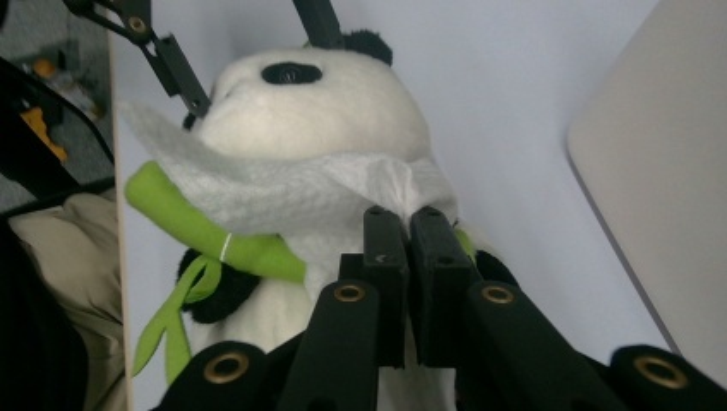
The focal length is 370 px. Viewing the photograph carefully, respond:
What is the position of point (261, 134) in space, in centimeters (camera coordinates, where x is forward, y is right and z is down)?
(13.0, -3.6, -2.5)

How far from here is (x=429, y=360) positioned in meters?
0.08

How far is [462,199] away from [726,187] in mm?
131

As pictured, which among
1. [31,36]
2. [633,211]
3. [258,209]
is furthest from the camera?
[31,36]

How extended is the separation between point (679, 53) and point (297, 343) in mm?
204

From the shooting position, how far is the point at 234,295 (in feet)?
0.38

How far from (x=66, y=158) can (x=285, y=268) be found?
1.26m

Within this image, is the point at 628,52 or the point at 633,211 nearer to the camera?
the point at 628,52

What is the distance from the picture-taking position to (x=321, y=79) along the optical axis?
16.0 cm

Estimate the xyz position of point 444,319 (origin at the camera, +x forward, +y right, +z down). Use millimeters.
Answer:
(75, 17, 23)

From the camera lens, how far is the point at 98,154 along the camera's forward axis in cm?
106.4

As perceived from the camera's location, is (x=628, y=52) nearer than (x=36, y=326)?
Yes

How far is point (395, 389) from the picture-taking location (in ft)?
0.28

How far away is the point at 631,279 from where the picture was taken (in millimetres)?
233

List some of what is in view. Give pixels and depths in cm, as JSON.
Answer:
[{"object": "white wipe", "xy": [283, 192], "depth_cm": 10.8}]

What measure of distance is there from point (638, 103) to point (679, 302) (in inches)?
4.30

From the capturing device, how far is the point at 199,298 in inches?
4.28

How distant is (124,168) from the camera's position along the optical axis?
10.79 inches
